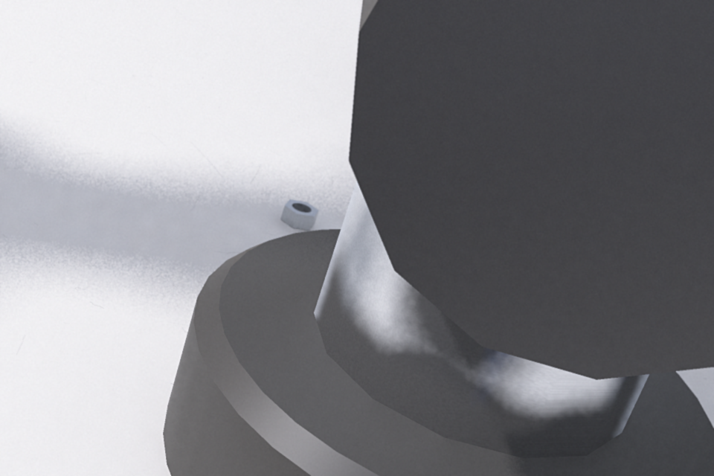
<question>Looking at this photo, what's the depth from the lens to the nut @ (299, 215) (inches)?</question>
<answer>13.9</answer>
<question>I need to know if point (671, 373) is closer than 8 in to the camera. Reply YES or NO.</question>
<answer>NO</answer>
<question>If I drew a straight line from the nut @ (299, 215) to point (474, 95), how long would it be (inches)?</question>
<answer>7.3</answer>
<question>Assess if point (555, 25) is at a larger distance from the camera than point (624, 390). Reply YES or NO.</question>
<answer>NO</answer>
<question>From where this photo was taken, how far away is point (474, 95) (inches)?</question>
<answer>6.7</answer>
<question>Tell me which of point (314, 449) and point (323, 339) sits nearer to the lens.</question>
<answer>point (314, 449)</answer>
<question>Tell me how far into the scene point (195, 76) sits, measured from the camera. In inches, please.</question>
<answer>17.7</answer>
